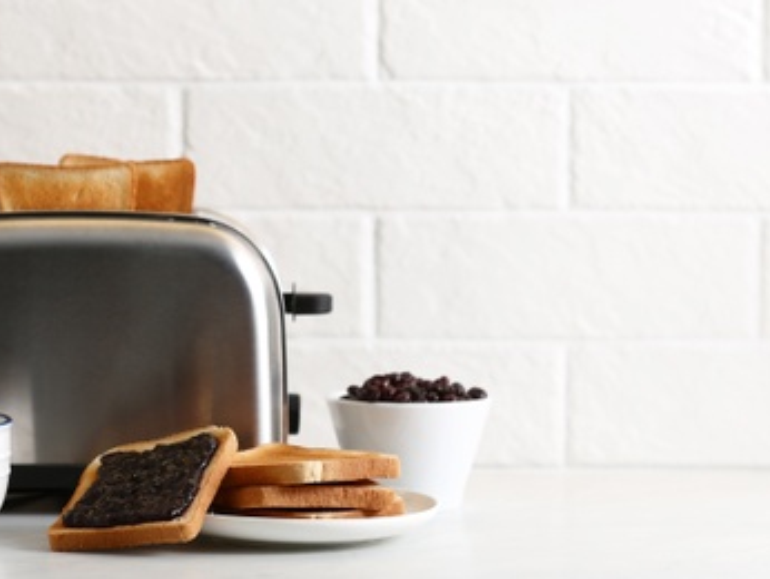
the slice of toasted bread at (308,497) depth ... 1.67 meters
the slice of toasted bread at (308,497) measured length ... 0.11 meters
